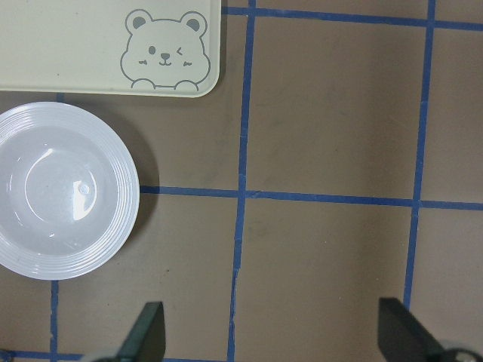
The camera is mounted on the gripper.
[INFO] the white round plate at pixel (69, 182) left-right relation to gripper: left
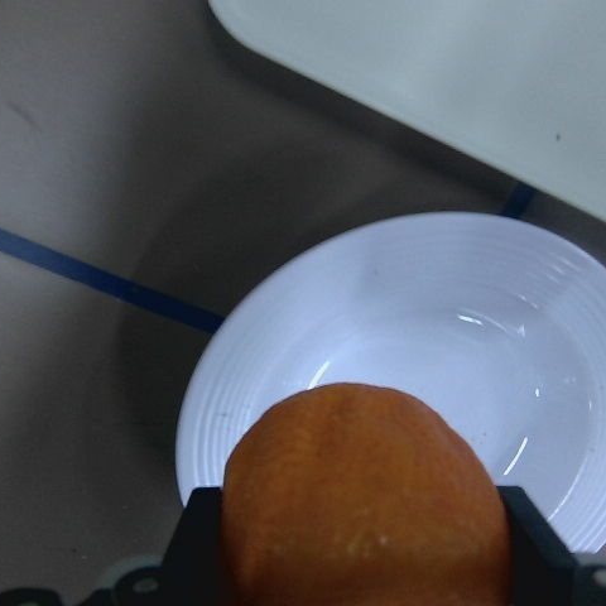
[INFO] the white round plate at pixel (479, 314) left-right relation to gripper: right
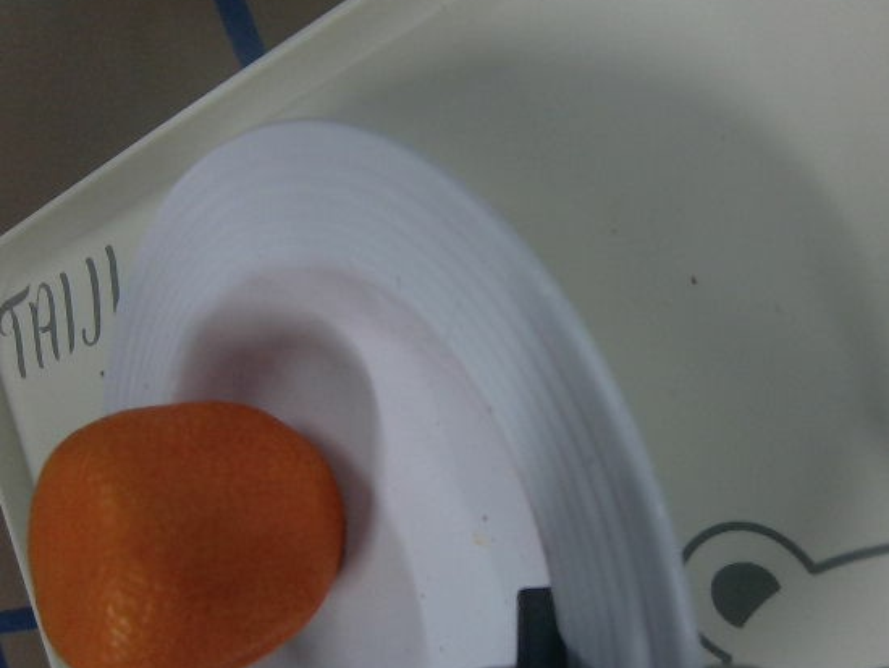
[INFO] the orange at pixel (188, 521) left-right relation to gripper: left
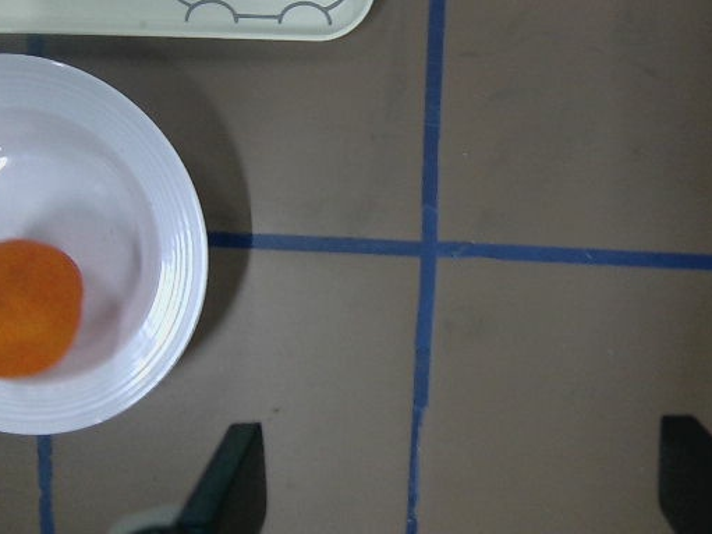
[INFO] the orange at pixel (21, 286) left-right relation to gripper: left
